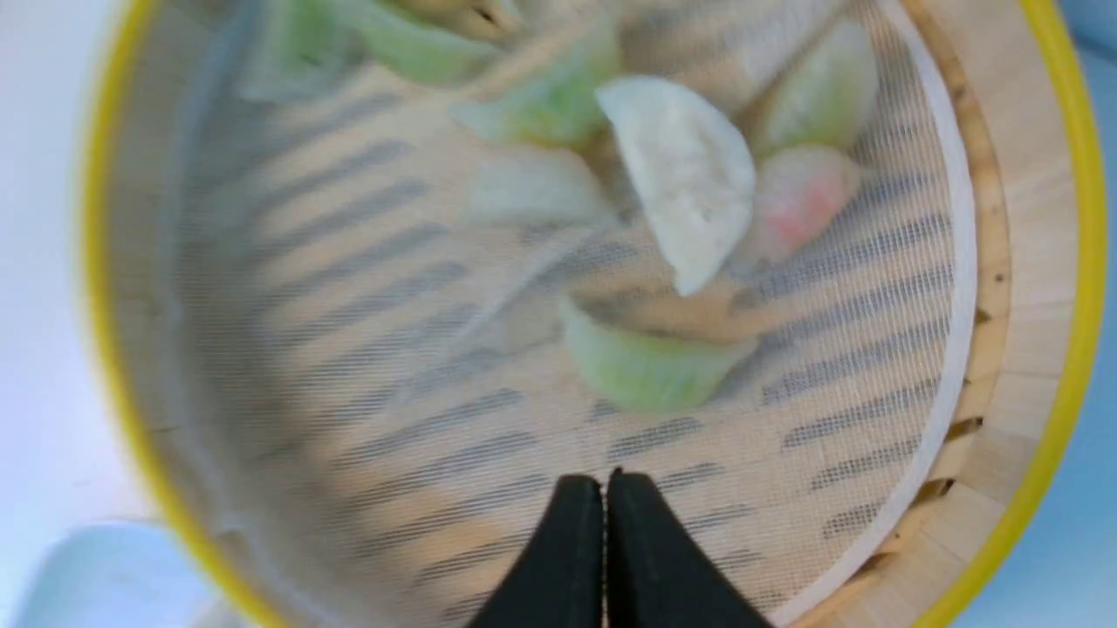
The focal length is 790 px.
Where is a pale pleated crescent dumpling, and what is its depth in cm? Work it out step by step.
Location: (684, 151)
Edges: (653, 76), (727, 256)
Span in the image = √((727 − 653)² + (256 − 76)²) = 195 px
True span ≈ 5.4 cm
Distance from the camera = focal length × true span / span in the image = 790 × 5.4 / 195 = 21.9 cm
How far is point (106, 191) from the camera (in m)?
0.223
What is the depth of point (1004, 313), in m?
0.211
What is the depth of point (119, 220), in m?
0.228
